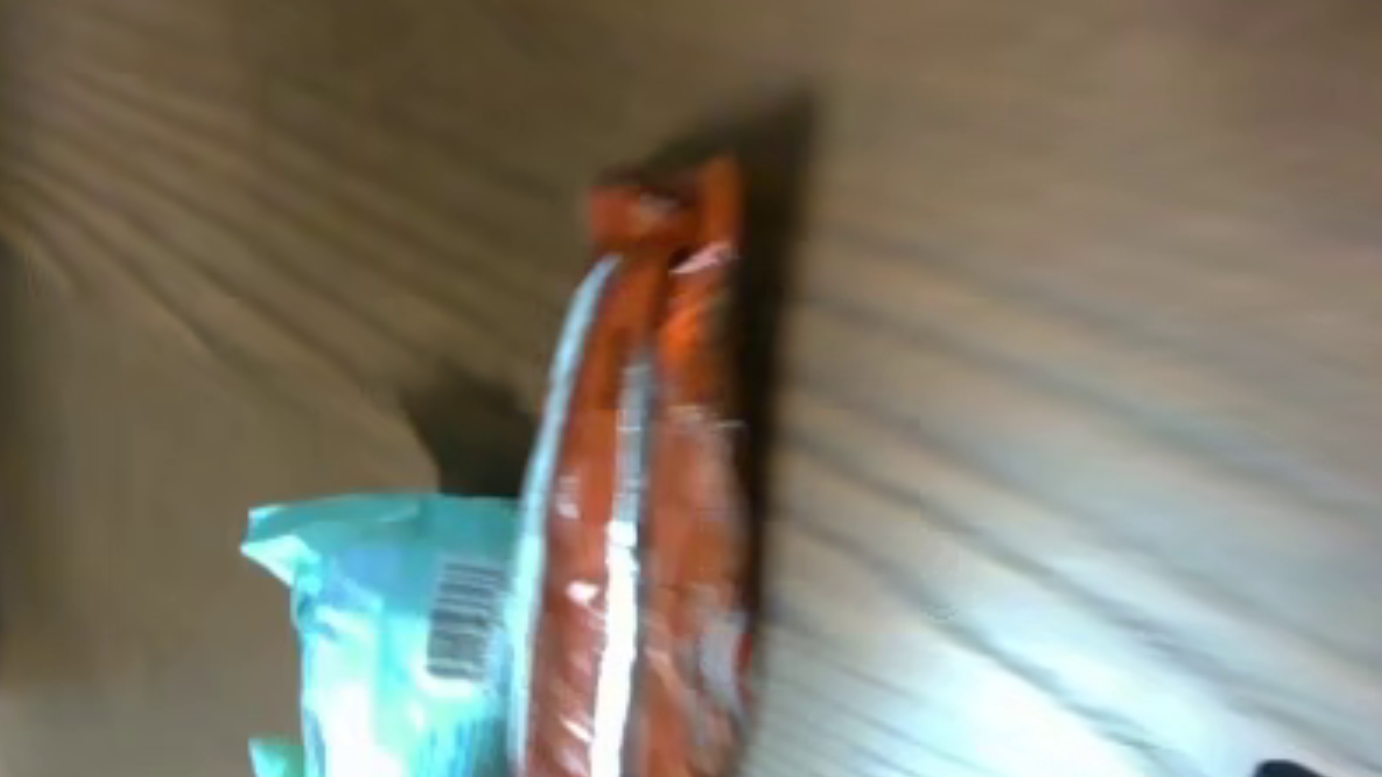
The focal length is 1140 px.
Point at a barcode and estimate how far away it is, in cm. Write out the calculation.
Position in the image: (467, 600)
Endpoints: (454, 676), (473, 562)
Apparent size = sqrt((473 - 454)^2 + (676 - 562)^2) = 116 px
True size: about 2.2 cm
Distance from the camera = focal length * true size / apparent size = 1140 * 2.2 / 116 = 21.6 cm
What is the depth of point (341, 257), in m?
0.271
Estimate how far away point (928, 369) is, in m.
0.188
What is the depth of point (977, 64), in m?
0.173
